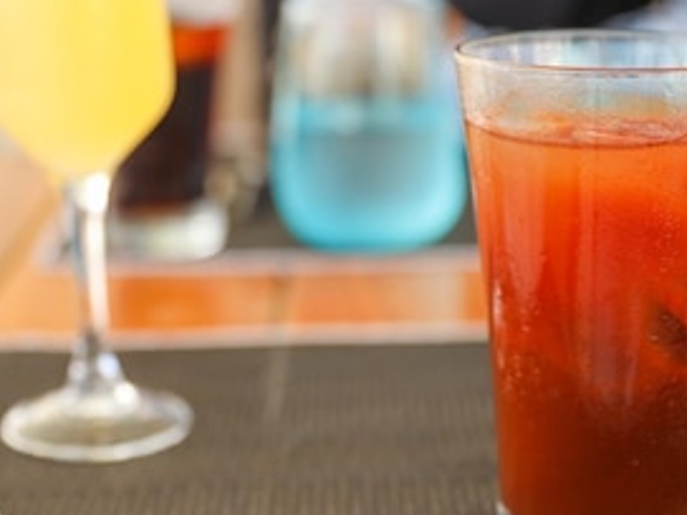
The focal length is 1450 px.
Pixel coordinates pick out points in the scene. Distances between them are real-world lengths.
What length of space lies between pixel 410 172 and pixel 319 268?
0.10 m

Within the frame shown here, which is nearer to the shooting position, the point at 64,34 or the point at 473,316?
the point at 64,34

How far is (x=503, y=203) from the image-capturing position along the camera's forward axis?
0.53 meters

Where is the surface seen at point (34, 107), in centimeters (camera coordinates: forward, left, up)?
(74, 16, 8)

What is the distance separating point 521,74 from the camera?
51 cm

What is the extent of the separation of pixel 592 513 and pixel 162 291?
18.8 inches

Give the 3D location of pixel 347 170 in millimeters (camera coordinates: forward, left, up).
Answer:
(1010, -3, 61)

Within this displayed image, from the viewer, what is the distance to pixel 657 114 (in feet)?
1.64

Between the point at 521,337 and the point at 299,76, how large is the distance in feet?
1.67

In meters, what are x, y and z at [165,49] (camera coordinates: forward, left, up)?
(0.79, 0.10, 0.11)

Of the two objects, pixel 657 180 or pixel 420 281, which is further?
pixel 420 281

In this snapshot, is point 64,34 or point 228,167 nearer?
point 64,34

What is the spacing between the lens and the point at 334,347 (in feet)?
2.73

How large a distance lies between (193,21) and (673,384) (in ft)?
1.96

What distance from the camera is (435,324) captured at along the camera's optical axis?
2.86 feet

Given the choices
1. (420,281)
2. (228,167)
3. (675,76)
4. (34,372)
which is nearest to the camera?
(675,76)

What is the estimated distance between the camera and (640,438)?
1.72 feet

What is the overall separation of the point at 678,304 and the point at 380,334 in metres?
0.35

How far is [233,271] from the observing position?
3.25 ft

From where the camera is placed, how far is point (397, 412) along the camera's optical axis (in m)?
0.73

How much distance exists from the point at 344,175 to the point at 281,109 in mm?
72

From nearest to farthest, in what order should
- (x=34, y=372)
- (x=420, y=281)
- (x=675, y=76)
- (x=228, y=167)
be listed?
(x=675, y=76) → (x=34, y=372) → (x=420, y=281) → (x=228, y=167)

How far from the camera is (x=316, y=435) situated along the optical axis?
2.30 feet
